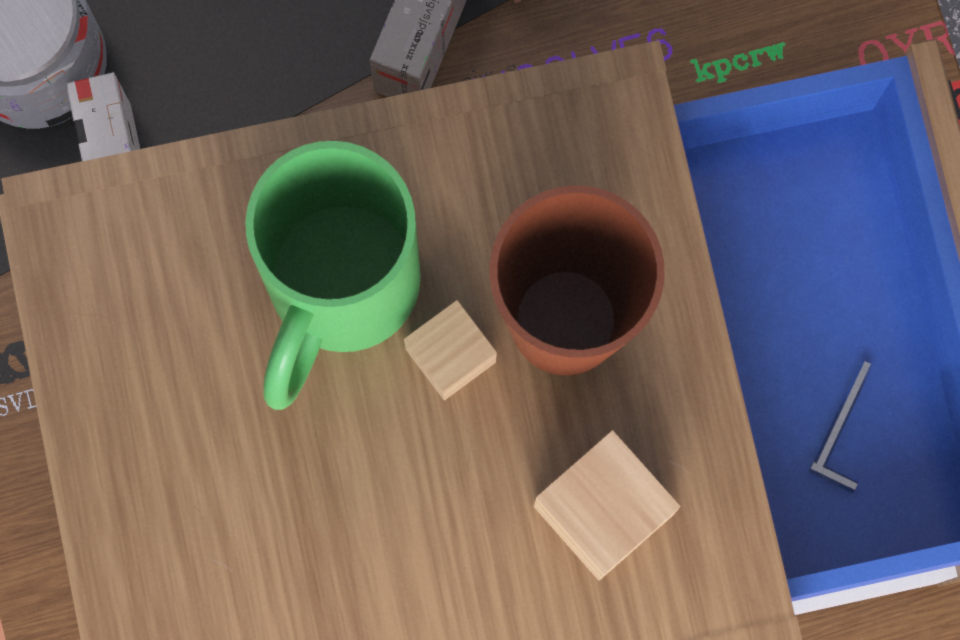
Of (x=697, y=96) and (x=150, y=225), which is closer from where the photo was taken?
(x=150, y=225)

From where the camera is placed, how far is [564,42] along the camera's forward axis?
1470 millimetres

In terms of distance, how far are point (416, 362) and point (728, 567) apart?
0.515 ft

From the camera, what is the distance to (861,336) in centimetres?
114.8

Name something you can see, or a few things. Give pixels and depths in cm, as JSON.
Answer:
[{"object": "cube", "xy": [605, 505], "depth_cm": 100.4}, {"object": "mug", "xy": [331, 251], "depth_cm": 105.9}]

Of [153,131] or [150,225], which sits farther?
[153,131]

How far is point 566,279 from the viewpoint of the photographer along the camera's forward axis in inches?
41.65

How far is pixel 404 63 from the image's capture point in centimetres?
139.4

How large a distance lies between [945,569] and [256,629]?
46.2cm

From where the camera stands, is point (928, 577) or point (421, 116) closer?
point (421, 116)

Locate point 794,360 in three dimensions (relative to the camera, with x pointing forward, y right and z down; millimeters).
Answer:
(1146, 145, 19)

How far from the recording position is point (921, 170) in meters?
1.101

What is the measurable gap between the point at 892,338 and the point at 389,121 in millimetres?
259

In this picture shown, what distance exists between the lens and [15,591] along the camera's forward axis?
1414 millimetres

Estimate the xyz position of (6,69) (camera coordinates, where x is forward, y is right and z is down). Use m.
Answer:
(1.360, -0.259, -0.137)

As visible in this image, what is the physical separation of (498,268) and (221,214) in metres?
0.166

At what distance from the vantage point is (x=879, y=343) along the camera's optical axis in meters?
1.147

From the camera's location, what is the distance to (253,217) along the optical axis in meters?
0.954
